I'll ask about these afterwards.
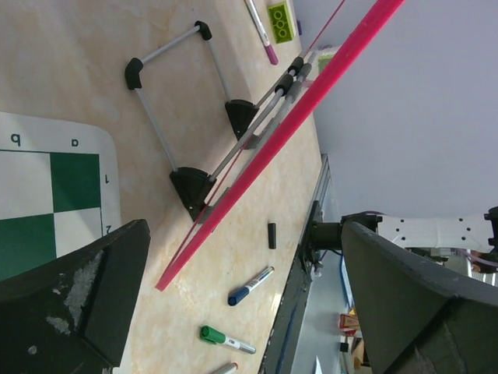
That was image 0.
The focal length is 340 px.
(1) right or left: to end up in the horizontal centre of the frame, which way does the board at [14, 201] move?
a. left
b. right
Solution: b.
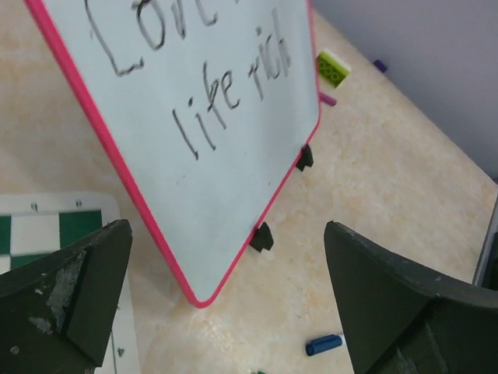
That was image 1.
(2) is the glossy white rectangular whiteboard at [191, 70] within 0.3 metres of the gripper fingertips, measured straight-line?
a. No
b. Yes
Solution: b.
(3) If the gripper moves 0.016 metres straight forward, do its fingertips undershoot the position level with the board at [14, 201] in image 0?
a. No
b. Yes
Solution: b.
